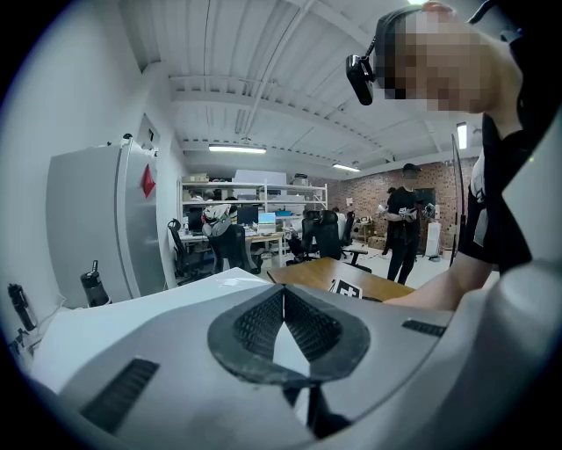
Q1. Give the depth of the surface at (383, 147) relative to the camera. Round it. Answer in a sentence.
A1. The surface at (383, 147) sits about 2.8 meters away.

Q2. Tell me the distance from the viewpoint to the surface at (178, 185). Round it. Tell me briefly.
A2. Looks like 2.4 meters.

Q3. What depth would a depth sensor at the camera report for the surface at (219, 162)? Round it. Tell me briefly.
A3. Close to 3.2 meters.

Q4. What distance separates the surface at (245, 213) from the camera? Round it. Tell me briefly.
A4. About 2.8 meters from the camera.

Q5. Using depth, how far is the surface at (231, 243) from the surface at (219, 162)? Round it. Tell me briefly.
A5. About 2.8 meters.

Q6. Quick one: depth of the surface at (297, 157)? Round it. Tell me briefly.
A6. Estimated at 3.7 meters.

